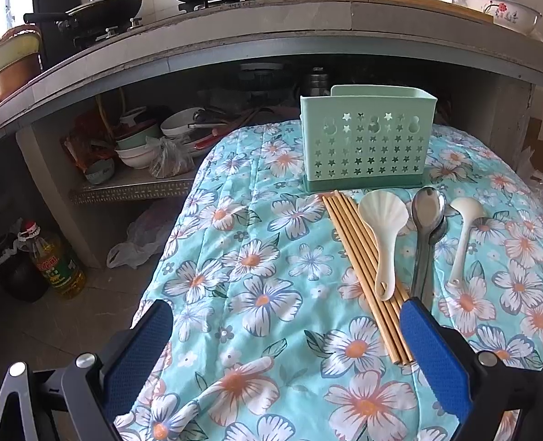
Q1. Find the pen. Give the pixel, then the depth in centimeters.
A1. This photo doesn't show any pen.

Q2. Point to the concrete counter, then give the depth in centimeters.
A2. (239, 39), 43.0 cm

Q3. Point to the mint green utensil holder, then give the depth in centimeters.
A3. (369, 142), 34.6 cm

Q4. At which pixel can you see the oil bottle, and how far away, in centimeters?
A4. (54, 266), 81.5 cm

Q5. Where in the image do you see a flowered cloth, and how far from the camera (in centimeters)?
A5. (266, 299), 26.0 cm

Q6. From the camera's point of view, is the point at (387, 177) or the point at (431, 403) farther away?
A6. The point at (387, 177).

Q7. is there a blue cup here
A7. No.

